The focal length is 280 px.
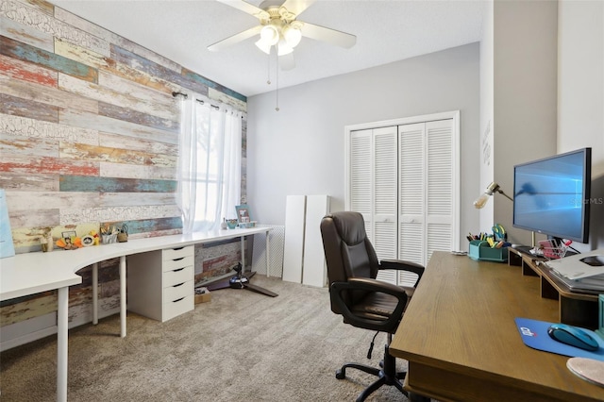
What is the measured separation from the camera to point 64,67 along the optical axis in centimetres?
238

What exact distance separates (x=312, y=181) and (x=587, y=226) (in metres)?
3.07

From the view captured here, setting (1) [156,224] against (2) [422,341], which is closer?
(2) [422,341]

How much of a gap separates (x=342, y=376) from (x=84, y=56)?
11.0 feet

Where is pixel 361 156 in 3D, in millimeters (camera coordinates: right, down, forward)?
(767, -574, 3574)

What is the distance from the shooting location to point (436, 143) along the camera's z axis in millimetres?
3135

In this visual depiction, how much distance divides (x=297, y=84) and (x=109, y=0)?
2.27 m

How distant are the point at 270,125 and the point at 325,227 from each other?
9.72 ft

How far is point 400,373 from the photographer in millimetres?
1719

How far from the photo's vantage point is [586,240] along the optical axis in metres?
0.97

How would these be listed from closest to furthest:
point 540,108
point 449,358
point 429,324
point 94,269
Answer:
point 449,358 < point 429,324 < point 540,108 < point 94,269

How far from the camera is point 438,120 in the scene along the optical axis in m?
3.12

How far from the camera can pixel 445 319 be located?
0.87 m

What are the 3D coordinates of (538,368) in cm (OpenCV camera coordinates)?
(52, 37, 61)

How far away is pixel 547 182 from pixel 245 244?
379cm

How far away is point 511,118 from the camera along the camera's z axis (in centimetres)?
181

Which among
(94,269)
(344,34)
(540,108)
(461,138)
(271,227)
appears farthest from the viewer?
(271,227)

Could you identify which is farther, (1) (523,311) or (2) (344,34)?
(2) (344,34)

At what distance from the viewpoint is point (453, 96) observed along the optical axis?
304 centimetres

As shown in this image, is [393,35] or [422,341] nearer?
[422,341]

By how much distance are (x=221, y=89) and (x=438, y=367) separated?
164 inches

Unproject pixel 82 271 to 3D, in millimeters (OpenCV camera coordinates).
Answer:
(-1975, 633, 2514)

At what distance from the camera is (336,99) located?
3721mm
